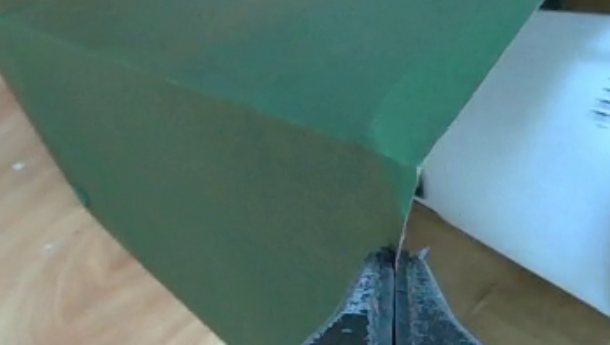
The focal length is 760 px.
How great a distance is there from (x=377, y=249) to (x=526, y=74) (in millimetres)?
68

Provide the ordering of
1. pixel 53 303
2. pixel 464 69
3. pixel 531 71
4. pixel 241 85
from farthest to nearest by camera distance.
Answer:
pixel 53 303, pixel 531 71, pixel 241 85, pixel 464 69

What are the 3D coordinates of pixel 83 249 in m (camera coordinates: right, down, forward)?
(-0.105, 0.037, 0.380)

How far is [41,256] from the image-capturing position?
0.37 m

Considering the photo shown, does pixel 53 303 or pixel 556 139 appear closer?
pixel 556 139

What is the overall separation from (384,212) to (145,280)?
27.3 cm

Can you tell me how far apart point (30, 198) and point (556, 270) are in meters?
0.27

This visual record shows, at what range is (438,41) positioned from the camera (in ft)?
0.46

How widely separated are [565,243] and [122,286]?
262 millimetres

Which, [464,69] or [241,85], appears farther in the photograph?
[241,85]

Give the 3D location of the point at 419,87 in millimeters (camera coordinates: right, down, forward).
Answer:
(21, -15, 134)

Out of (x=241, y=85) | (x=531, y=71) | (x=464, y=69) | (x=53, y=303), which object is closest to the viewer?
(x=464, y=69)

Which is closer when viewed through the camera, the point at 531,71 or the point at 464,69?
the point at 464,69

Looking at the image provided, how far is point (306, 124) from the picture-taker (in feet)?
0.45

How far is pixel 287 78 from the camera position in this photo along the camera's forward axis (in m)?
0.15

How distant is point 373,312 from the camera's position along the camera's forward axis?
0.359 ft

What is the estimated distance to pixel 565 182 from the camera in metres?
0.17

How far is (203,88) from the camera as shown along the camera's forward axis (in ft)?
0.53

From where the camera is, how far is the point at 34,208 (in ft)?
1.23

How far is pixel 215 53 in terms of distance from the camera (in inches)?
6.75

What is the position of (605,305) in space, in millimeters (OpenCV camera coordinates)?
(70, 31, 170)

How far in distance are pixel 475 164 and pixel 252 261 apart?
6.1 centimetres

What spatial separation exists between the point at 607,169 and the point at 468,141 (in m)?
0.04
